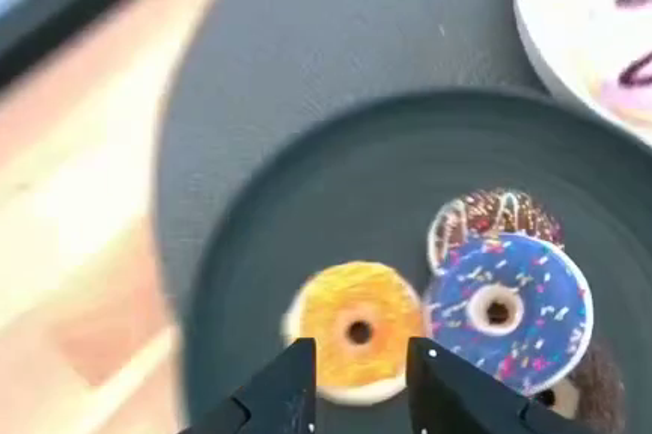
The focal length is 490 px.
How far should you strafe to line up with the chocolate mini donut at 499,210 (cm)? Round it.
right: 6 centimetres
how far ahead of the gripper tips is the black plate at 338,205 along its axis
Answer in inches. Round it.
3 inches
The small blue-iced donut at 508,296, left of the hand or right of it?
right
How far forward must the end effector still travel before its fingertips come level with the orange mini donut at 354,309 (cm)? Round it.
5 centimetres
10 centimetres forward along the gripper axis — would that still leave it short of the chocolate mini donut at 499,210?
no
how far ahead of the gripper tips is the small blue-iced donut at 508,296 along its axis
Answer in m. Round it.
0.04 metres
